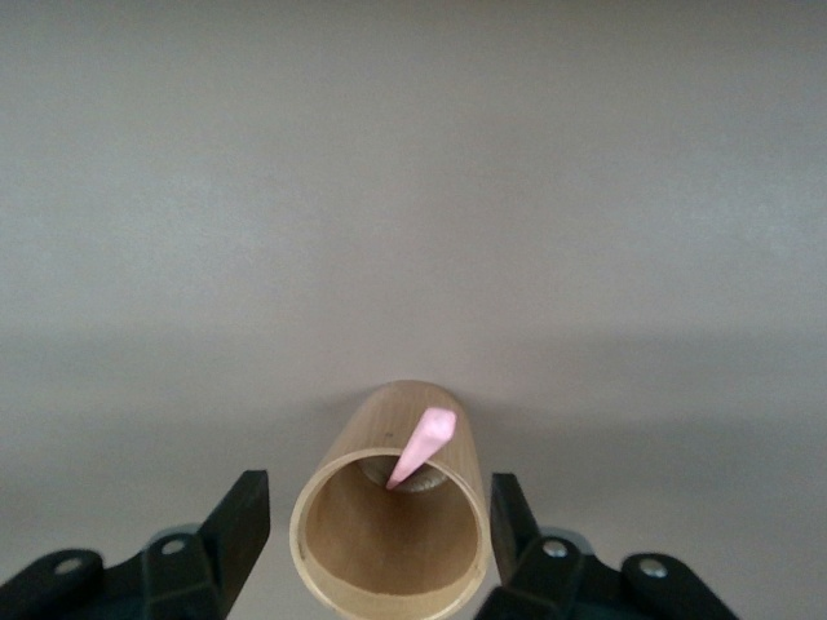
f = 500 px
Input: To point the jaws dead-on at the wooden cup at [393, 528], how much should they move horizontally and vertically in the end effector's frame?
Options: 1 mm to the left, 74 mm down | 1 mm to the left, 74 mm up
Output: 1 mm to the left, 74 mm down
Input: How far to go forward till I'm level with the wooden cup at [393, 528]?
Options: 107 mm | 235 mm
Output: 107 mm
